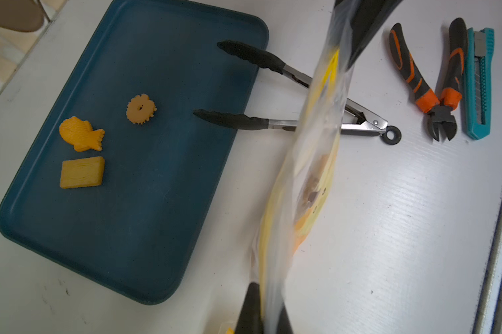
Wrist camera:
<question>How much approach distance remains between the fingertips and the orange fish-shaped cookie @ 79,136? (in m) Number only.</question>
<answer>0.224</answer>
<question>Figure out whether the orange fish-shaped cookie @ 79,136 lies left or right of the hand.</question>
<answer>left</answer>
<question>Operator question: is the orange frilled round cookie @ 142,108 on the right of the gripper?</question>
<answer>no</answer>
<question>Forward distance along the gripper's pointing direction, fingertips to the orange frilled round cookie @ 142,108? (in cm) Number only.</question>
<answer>24.9</answer>
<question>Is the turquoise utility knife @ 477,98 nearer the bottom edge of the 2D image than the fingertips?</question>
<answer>no</answer>
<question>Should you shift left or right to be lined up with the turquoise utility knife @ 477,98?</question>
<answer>right</answer>
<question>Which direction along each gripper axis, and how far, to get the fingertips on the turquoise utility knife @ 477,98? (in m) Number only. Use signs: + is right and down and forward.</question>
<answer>[0.262, -0.036, 0.218]</answer>
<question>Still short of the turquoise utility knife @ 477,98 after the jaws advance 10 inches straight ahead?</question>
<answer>no</answer>
